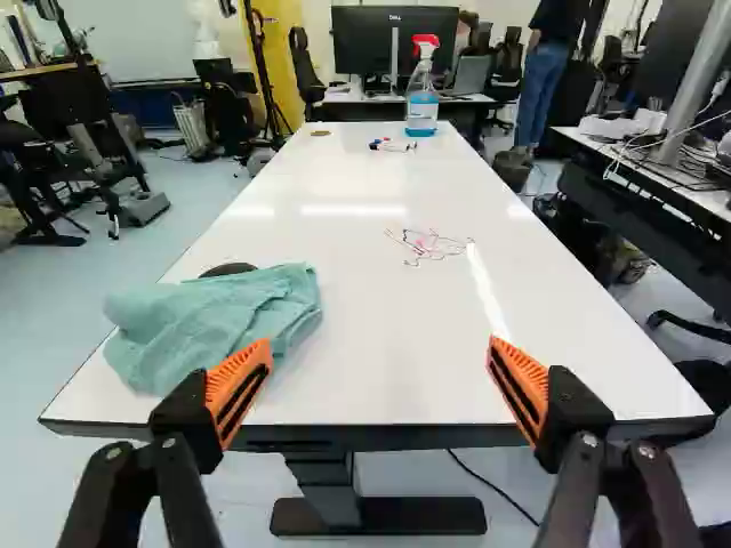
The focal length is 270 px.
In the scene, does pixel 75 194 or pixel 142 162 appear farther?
pixel 142 162

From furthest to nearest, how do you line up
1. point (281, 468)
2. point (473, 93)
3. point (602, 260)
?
point (473, 93), point (602, 260), point (281, 468)

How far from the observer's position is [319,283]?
362 mm

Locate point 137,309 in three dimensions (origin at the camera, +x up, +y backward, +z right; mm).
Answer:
(-25, -261, -230)

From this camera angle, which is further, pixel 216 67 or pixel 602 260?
pixel 216 67

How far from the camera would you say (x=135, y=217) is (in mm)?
1958

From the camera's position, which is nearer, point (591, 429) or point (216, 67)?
point (591, 429)

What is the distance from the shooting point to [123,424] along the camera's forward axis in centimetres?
22.2

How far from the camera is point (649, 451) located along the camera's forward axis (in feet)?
0.32

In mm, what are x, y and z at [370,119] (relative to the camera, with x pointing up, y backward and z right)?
(1176, -1938, -37)

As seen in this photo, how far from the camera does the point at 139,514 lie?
0.10 metres

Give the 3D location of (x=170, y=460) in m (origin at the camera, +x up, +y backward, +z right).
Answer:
(-0.065, -0.098, -0.075)

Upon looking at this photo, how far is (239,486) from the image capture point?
823 millimetres

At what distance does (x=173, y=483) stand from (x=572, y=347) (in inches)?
13.25

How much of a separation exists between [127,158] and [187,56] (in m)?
2.76

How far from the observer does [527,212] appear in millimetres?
522

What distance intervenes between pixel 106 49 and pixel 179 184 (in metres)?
2.79

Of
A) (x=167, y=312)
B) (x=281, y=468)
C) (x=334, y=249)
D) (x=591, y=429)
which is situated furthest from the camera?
(x=281, y=468)

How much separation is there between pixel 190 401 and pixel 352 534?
870 mm

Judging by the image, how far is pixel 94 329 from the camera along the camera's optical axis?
4.255 ft

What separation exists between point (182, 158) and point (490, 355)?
4276 millimetres

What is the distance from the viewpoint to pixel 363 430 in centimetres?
22.7

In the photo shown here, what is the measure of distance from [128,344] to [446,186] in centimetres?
60.5
